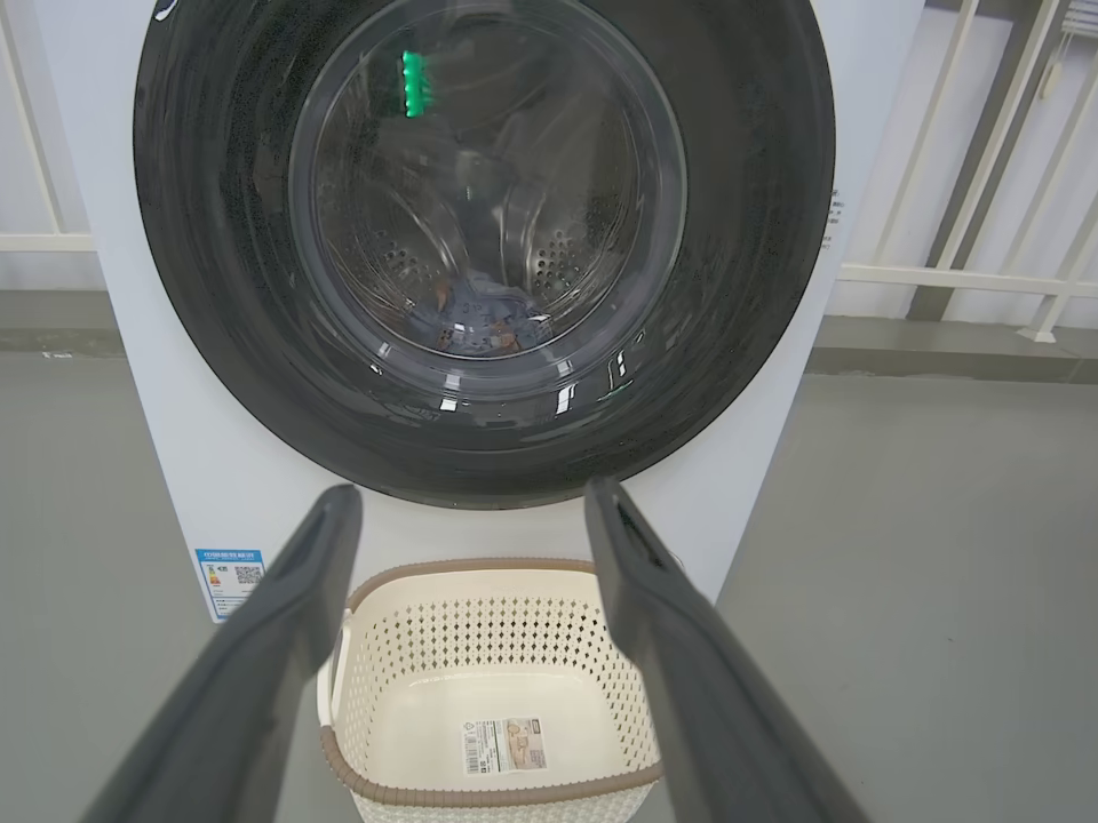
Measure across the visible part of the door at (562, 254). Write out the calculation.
Physical size ~ 45.0 cm
Edges: (152, 254), (818, 254)
Size in the image = 818 - 152 = 666 px
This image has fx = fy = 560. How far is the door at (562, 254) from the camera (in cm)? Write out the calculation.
Depth = focal length * physical size / size in the image = 560 * 45.0 / 666 = 37.8 cm
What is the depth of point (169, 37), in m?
0.302
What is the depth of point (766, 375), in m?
0.473
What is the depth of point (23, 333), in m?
1.067
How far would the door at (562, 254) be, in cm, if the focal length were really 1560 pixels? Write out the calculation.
Depth = focal length * physical size / size in the image = 1560 * 45.0 / 666 = 105.4 cm
